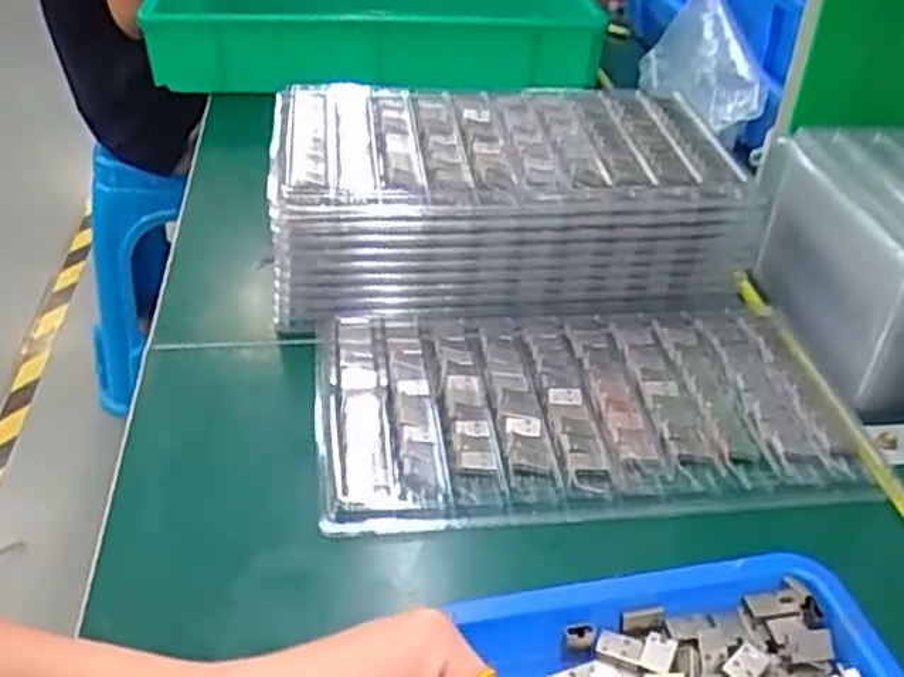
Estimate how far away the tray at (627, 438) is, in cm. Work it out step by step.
Endpoints: (315, 445), (851, 435)
Physical size: about 30.1 cm
Size in the image = sqrt((851 - 315)^2 + (445 - 435)^2) = 536 px
Focal length: about 910 px
Distance = focal length * physical size / size in the image = 910 * 30.1 / 536 = 51.1 cm
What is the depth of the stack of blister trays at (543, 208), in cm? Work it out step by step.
Endpoints: (268, 217), (756, 186)
Physical size: about 33.0 cm
Size in the image = sqrt((756 - 268)^2 + (217 - 186)^2) = 489 px
Distance = focal length * physical size / size in the image = 910 * 33.0 / 489 = 61.4 cm
